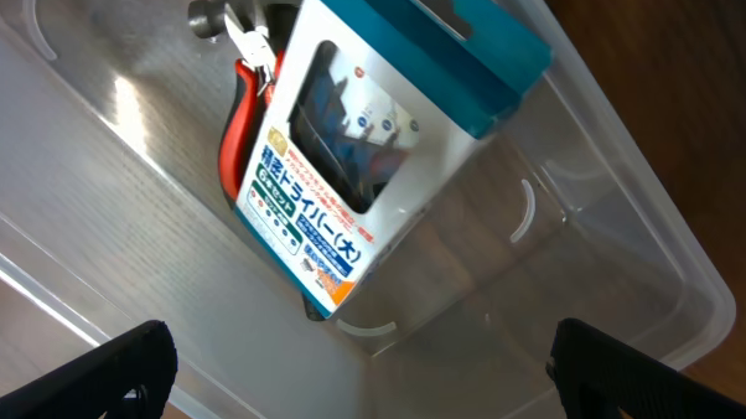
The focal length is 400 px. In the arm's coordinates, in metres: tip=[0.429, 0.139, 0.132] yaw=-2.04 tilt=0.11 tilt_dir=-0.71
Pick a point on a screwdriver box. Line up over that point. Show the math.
Screwdriver box: pixel (413, 65)
Spot straight below the gripper: (351, 228)
Offset right in the picture ≈ 0.020 m
Offset up in the picture ≈ 0.065 m
Picture right, in the arm's axes = (cos(yaw), sin(yaw)) = (cos(-2.04), sin(-2.04)) = (-0.452, -0.892)
Picture up, in the arm's axes = (-sin(yaw), cos(yaw)) = (0.892, -0.452)
Move = offset right * picture right + offset up * picture up = 0.020 * (-0.452, -0.892) + 0.065 * (0.892, -0.452) = (0.049, -0.047) m
Goal = tip + move = (0.429, 0.139) + (0.049, -0.047) = (0.478, 0.092) m
Distance to move = sqrt(0.049^2 + (-0.047)^2) = 0.068 m
Lined up already (within 0.02 m)? 0.068 >= 0.02, so no
